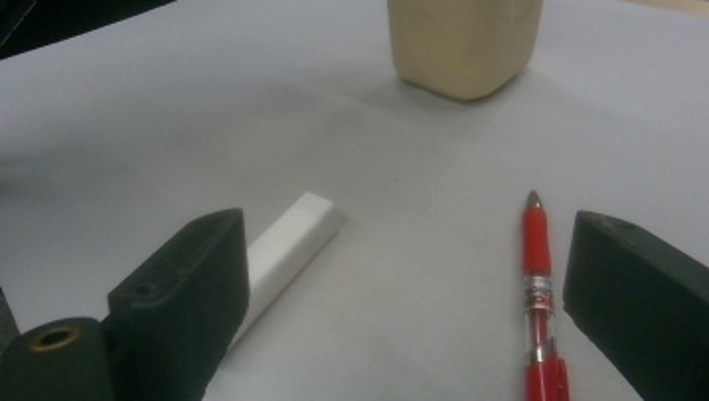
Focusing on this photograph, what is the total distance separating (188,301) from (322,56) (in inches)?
13.06

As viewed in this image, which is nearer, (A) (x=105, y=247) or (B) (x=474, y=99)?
(A) (x=105, y=247)

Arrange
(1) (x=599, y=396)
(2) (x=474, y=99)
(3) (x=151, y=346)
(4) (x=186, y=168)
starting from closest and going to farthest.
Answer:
1. (3) (x=151, y=346)
2. (1) (x=599, y=396)
3. (4) (x=186, y=168)
4. (2) (x=474, y=99)

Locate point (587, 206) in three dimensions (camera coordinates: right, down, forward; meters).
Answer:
(0.119, 0.003, 0.215)

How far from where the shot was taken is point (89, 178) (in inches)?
11.00

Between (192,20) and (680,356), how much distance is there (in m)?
0.508

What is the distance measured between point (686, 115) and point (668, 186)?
0.074 metres

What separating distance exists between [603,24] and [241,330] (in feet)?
1.235

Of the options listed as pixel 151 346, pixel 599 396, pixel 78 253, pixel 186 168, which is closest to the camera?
pixel 151 346

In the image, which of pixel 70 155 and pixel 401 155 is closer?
pixel 401 155

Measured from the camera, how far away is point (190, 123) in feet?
1.035

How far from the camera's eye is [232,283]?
0.291 ft

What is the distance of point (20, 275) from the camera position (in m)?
0.225

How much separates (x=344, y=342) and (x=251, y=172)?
0.430 ft

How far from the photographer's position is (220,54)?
396 mm

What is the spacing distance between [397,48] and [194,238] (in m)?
0.256

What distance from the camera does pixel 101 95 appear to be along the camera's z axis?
361 mm

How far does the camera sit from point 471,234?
0.211 m

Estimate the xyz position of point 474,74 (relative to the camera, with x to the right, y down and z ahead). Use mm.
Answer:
(77, -81, 274)

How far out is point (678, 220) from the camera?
0.661 feet

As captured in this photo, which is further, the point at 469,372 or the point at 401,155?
the point at 401,155

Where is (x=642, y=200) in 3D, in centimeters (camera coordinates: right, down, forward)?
(14.7, 0.0, 21.3)

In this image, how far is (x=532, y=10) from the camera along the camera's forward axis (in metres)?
0.272
